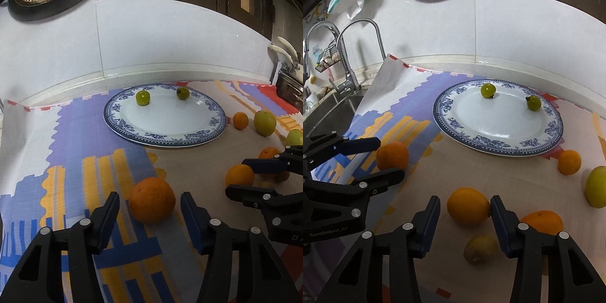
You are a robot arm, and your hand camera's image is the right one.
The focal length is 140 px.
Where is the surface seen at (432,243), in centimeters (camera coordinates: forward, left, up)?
(11.1, 2.2, -8.3)

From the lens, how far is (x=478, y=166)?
6.31 inches

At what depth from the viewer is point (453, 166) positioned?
16.4 cm

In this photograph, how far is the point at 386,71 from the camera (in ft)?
1.00

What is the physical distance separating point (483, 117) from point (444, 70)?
221 millimetres

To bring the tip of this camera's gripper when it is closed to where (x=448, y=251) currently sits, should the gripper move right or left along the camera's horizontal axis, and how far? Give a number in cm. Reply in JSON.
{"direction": "left", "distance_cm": 1.8}

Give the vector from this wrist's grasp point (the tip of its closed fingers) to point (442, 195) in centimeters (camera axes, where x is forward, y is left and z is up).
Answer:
(1.6, 2.3, 0.0)

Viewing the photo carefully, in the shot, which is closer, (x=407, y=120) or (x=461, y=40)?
(x=407, y=120)

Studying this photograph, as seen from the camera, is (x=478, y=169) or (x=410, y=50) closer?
(x=478, y=169)

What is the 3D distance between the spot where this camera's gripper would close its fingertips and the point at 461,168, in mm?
43

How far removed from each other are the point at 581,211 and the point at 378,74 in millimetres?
472

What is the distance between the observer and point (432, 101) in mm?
262

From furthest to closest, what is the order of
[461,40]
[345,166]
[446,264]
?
[461,40] → [345,166] → [446,264]

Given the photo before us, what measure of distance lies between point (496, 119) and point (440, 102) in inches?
3.81

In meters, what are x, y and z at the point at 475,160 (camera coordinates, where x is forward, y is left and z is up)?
(0.166, -0.024, -0.010)

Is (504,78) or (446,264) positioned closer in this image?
(446,264)

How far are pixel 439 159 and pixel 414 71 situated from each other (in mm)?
317

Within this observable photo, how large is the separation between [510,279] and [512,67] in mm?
371

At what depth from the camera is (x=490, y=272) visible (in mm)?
88

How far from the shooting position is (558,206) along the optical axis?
0.12 metres

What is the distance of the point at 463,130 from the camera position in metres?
0.19

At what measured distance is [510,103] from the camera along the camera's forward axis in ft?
0.78

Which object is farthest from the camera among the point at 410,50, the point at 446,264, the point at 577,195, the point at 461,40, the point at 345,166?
the point at 410,50

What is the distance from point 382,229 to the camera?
4.76 inches

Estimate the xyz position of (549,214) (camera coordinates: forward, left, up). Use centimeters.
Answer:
(8.6, -7.4, -4.9)

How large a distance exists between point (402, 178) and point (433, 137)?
3.07 inches

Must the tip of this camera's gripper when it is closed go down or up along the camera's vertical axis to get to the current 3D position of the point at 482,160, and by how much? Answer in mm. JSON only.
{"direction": "up", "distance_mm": 34}
